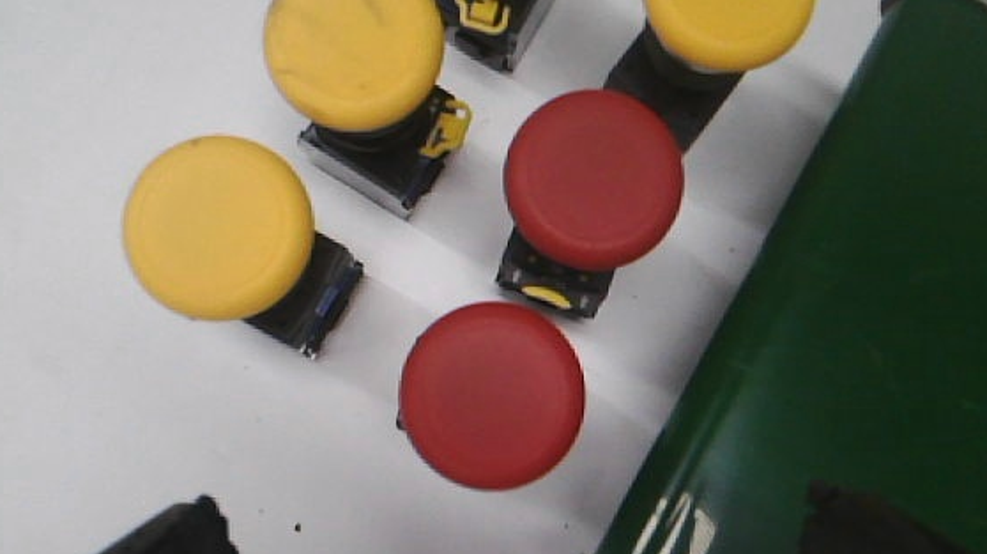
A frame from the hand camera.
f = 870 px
Operator: Measuring each object's horizontal distance from the right edge of the image, which is closer, the larger bright yellow round button at <220, 230> or the yellow insert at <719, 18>?
Options: the yellow insert | the larger bright yellow round button
Robot: the yellow insert
Operator: Which side of the larger bright yellow round button at <220, 230>, left or right in the camera view, faces away from the yellow insert?
Options: right | left
Robot: left
Operator: Counting pixel rows from the top of the image, which of the yellow insert or the larger bright yellow round button at <220, 230> has the lower row index?
Options: the larger bright yellow round button | the yellow insert
Robot: the yellow insert
